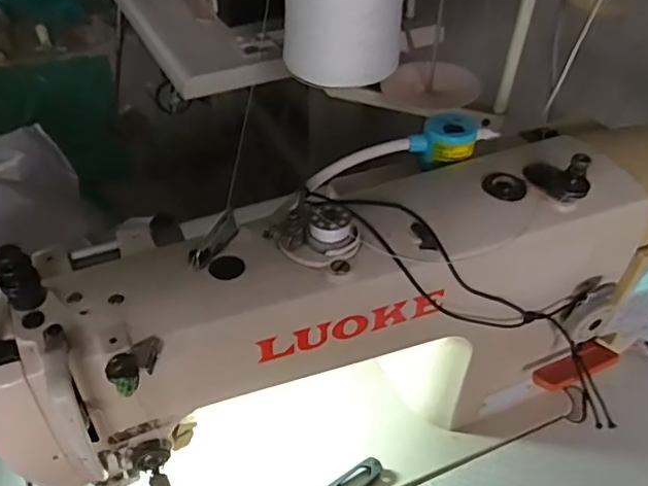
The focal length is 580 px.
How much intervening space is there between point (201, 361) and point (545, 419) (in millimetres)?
353

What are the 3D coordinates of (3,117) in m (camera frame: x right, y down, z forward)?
(-1.218, -0.462, 2.266)

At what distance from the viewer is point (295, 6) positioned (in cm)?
78.6

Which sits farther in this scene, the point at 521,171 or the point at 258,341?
the point at 521,171

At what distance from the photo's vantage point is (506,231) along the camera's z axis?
1.275 feet

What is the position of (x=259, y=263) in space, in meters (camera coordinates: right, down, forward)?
(-0.039, 0.013, 0.347)

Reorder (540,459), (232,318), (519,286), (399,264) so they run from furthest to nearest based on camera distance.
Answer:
(540,459) → (519,286) → (399,264) → (232,318)

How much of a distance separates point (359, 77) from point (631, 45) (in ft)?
1.385

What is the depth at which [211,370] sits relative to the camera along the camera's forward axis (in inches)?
13.11

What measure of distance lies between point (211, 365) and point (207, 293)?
42 mm

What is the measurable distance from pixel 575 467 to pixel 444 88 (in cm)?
51.8

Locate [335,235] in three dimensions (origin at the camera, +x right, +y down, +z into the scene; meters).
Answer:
(0.006, -0.003, 0.349)

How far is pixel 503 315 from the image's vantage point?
418 millimetres

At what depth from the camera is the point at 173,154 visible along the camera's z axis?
7.306ft

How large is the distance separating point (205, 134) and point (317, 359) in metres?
1.974

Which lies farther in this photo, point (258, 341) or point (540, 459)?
point (540, 459)

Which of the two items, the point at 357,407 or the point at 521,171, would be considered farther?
the point at 357,407

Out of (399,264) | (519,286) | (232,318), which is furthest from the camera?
(519,286)

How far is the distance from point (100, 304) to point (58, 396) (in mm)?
65

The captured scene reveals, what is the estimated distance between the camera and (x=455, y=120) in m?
0.465

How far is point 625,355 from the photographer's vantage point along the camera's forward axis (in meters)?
0.585

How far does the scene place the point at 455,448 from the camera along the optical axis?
49.9 cm

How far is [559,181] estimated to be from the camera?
0.402 meters
